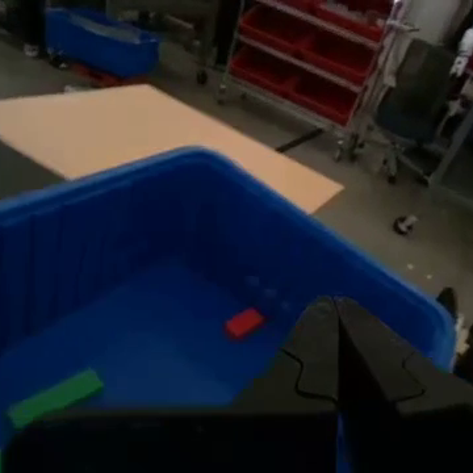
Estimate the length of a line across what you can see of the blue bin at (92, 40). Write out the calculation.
Real size ≈ 70.9 cm
Edges: (46, 22), (157, 62)
Size in the image = √((157 − 46)² + (62 − 22)²) = 118 px
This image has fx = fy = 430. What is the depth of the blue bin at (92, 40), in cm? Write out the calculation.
Depth = focal length × real size ÷ size in the image = 430 × 70.9 ÷ 118 = 258.4 cm
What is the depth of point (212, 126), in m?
1.220
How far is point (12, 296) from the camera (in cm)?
43.6
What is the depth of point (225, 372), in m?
0.572
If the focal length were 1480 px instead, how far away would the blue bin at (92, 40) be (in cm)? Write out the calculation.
Depth = focal length × real size ÷ size in the image = 1480 × 70.9 ÷ 118 = 889.3 cm
